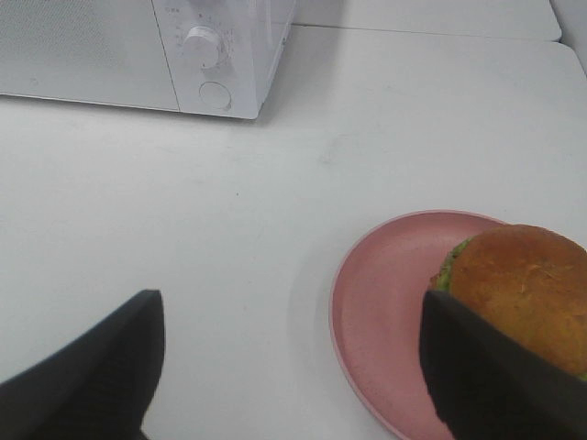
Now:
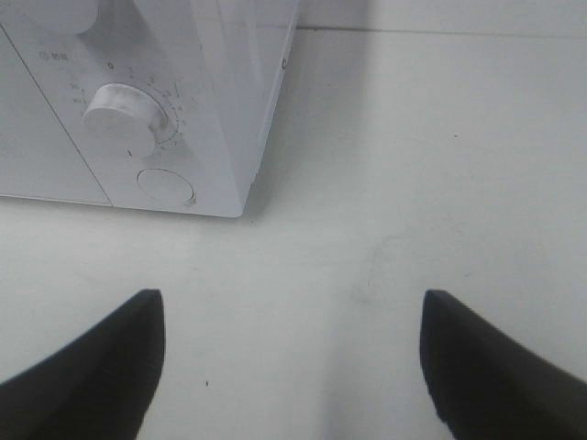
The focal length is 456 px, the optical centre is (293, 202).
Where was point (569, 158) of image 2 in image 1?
[455, 100]
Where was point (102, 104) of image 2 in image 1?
[195, 34]
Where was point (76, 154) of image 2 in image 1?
[167, 72]
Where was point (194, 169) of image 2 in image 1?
[233, 81]
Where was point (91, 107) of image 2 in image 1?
[188, 36]
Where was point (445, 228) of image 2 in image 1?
[376, 132]
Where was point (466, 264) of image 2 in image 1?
[385, 148]
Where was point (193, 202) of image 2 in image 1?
[229, 107]
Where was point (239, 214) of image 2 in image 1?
[256, 116]
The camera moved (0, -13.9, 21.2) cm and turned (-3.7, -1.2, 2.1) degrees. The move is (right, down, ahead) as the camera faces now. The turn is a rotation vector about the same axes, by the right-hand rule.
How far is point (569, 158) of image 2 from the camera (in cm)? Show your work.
In image 1: (455, 100)
Lens distortion: small
Without the rotation = (455, 100) rotated by (3.7, 1.2, -2.1) degrees = (464, 61)
Parallax in x = 464 − 569 = -105 px
Pixels from centre = 464 − 293 = 171 px
Depth = (focal length × move right − pixels from centre × move ahead) ÷ parallax = (456 × 0 − 171 × 21.2) ÷ (-105) = (0 − 3625.2) ÷ (-105) = -3625.2 ÷ (-105) = 34.5 cm
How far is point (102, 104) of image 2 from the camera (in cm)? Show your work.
In image 1: (195, 34)
Lens distortion: small
Without the rotation = (195, 34) rotated by (3.7, 1.2, -2.1) degrees = (196, 4)
Parallax in y = 4 − 104 = -100 px
Pixels from centre = 4 − 202 = -198 px
Depth = (focal length × move down − pixels from centre × move ahead) ÷ parallax = (456 × (-13.9) − (-198) × 21.2) ÷ (-100) = (-6338.4 − (-4197.6)) ÷ (-100) = -2140.8 ÷ (-100) = 21.4 cm
